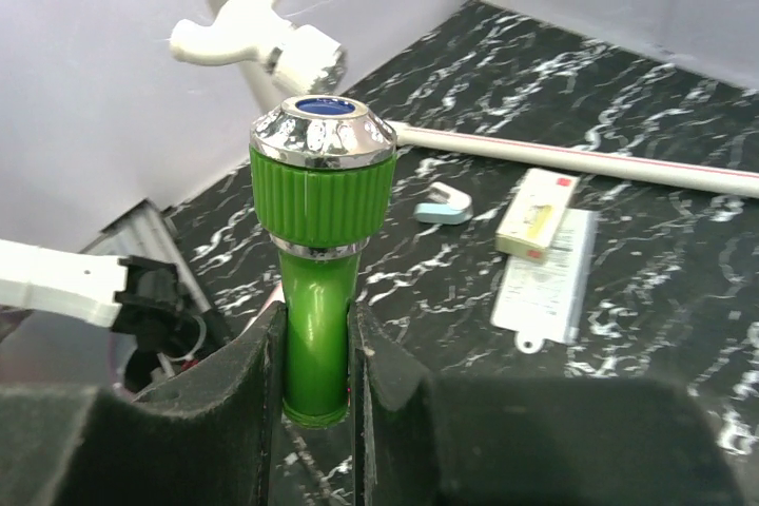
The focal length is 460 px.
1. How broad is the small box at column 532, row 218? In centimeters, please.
5.8 centimeters
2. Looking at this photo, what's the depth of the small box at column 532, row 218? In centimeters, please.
50.6 centimeters
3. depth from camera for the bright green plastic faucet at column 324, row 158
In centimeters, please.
10.5 centimeters
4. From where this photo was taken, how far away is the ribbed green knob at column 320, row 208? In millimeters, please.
110 millimeters
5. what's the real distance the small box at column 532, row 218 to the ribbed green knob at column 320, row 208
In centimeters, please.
45.2 centimeters
